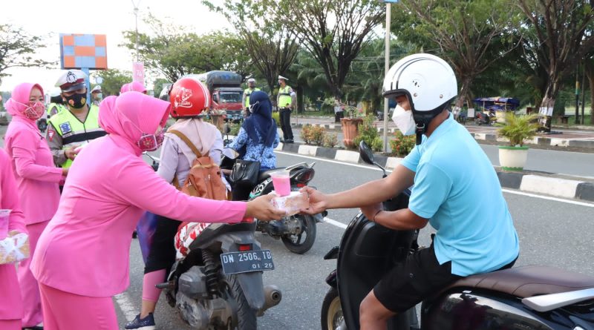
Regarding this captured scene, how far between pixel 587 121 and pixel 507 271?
98.8 ft

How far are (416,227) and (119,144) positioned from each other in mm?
1303

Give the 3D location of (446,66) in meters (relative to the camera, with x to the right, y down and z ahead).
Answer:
(0.63, -0.41, 2.28)

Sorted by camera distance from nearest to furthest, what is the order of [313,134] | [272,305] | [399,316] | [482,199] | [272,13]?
[482,199] → [399,316] → [272,305] → [313,134] → [272,13]

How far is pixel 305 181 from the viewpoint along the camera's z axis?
5156 mm

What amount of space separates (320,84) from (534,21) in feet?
88.9

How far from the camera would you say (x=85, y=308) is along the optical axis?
2.22 meters

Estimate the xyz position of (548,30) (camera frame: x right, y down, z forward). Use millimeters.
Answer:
(7385, -3971, 15969)

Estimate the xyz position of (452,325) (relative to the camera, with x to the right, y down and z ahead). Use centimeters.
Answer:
(61, 63, 212)

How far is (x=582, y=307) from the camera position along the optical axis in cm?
177

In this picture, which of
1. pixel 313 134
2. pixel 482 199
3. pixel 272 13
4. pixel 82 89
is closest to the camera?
pixel 482 199

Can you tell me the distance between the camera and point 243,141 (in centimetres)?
550

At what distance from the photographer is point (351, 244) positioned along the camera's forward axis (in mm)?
2635

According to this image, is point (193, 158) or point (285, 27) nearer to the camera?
point (193, 158)

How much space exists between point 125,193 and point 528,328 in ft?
5.23

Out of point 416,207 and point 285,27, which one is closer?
point 416,207

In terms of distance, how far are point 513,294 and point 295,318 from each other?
212cm

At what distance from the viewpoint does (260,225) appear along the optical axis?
17.5ft

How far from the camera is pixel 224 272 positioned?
9.45 feet

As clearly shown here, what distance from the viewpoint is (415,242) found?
2730 mm

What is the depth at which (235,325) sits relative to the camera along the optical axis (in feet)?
9.82

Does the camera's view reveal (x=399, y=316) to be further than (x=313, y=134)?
No

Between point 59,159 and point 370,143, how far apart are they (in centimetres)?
864
